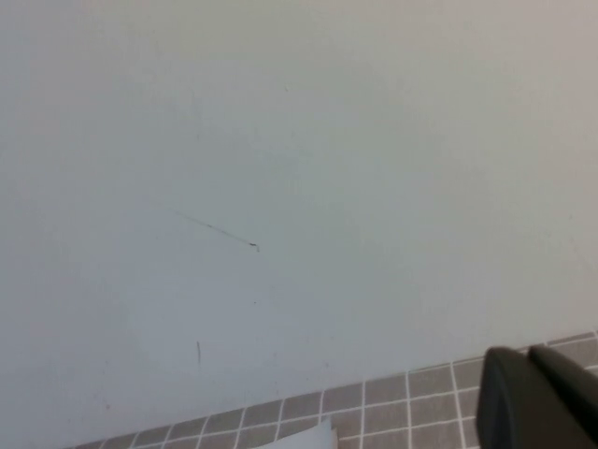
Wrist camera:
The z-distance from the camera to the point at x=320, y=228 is 23 inches.
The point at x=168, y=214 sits 23 inches from the camera.
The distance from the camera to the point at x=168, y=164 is 22 inches.
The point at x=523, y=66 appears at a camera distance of 19 inches.
